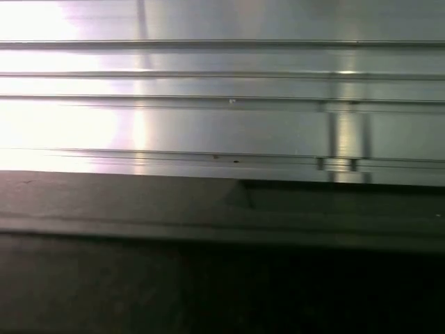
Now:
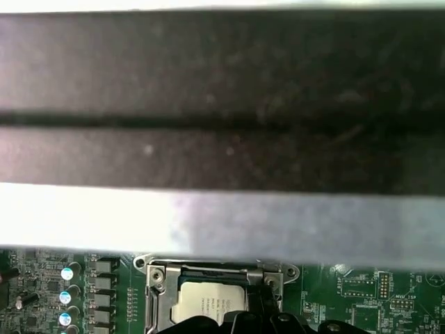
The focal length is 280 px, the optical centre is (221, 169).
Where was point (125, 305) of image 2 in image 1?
out of view
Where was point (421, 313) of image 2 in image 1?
out of view
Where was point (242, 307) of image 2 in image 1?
out of view
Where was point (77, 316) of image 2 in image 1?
out of view
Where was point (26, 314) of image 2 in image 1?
out of view
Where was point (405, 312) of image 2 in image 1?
out of view
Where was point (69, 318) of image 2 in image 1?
out of view
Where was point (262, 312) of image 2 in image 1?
out of view
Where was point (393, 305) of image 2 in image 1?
out of view
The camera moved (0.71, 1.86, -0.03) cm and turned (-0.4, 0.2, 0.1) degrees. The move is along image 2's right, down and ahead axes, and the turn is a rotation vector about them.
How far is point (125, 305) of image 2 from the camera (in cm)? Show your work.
Match in image 1: out of view, so can't triangulate
Depth ≈ 17.4 cm
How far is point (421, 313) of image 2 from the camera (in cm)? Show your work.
Match in image 1: out of view, so can't triangulate
Depth ≈ 16.1 cm
